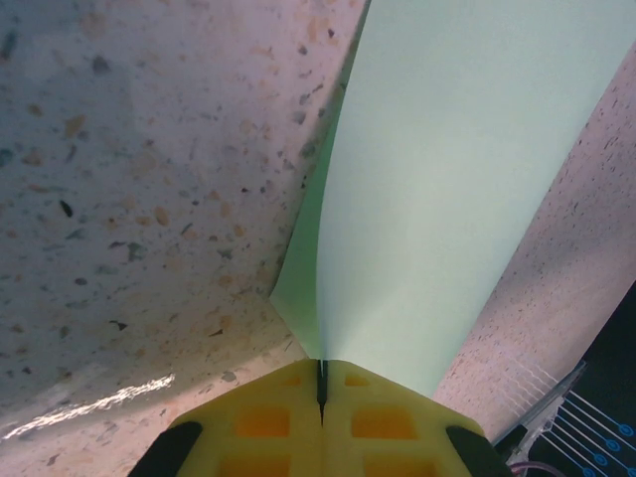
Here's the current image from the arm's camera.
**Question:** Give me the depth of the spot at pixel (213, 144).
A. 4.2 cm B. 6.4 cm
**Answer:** B

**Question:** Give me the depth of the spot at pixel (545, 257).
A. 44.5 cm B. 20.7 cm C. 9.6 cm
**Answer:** B

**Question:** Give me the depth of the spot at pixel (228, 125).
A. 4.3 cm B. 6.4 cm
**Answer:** B

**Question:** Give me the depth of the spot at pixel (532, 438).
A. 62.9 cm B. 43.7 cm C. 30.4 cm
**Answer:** A

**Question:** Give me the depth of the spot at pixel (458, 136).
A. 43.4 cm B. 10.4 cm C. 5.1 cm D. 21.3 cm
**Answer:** B

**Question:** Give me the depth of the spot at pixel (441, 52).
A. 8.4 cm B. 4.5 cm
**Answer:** A

